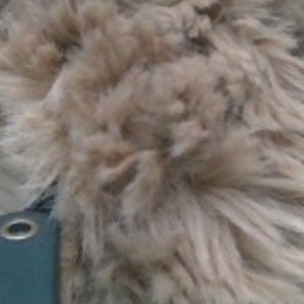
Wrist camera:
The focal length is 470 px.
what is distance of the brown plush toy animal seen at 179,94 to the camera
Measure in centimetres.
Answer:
About 7.4 cm
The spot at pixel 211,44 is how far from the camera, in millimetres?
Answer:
About 77 mm
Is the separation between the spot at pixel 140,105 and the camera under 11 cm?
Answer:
Yes
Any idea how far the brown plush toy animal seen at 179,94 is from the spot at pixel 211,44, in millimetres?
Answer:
About 11 mm
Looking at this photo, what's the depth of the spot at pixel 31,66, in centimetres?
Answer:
About 8.1 cm
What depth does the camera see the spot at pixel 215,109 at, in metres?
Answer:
About 0.074 m
